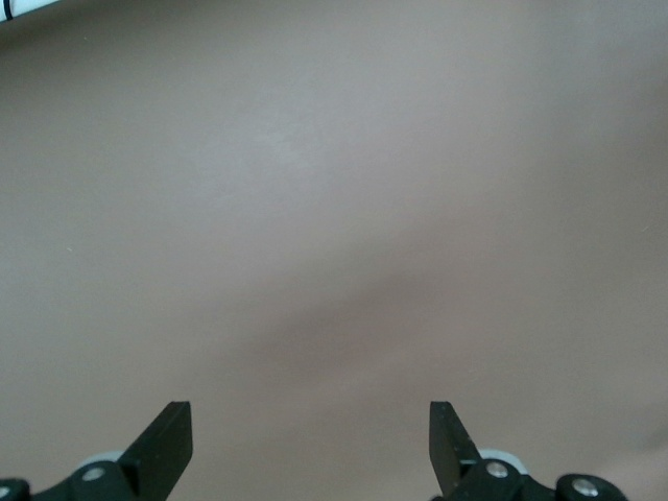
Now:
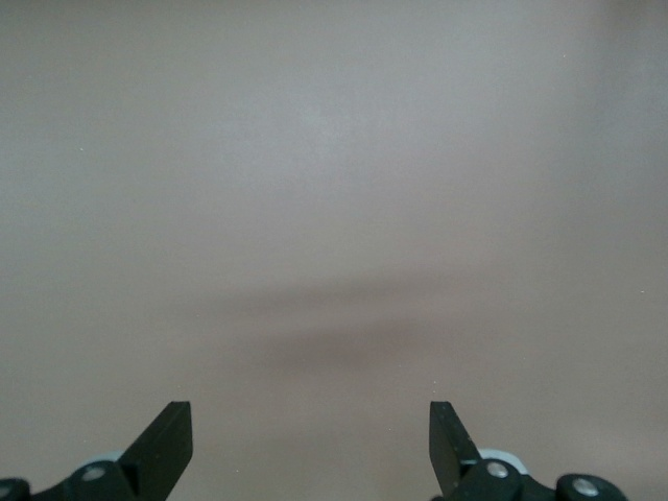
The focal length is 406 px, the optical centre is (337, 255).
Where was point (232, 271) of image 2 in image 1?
[248, 323]
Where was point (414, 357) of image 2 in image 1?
[445, 355]
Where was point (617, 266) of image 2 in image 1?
[613, 215]
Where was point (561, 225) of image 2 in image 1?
[550, 192]
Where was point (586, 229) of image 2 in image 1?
[574, 188]
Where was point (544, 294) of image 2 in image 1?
[551, 261]
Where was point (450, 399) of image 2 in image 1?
[489, 384]
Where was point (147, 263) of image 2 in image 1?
[164, 338]
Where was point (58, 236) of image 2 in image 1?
[71, 336]
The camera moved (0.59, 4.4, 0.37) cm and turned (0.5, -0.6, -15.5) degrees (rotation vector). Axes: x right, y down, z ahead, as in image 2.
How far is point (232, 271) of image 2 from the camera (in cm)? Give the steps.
In image 1: (248, 323)
Lens distortion: small
Without the rotation = (248, 323) rotated by (-0.5, 0.6, 15.5) degrees = (237, 301)
Shift in y = 301 - 271 = 30 px
Pixels from centre = 301 - 255 = 46 px
Depth = (focal length × move down - pixels from centre × move ahead) / shift = (406 × 4.4 - 46 × 0.37) / 30 = (1786.4 - 17.02) / 30 = 1769.38 / 30 = 59.0 cm
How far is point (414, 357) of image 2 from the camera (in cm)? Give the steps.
In image 1: (445, 355)
Lens distortion: small
Without the rotation = (445, 355) rotated by (-0.5, 0.6, 15.5) degrees = (418, 385)
Shift in y = 385 - 357 = 28 px
Pixels from centre = 385 - 255 = 130 px
Depth = (focal length × move down - pixels from centre × move ahead) / shift = (406 × 4.4 - 130 × 0.37) / 28 = (1786.4 - 48.1) / 28 = 1738.3 / 28 = 62.1 cm
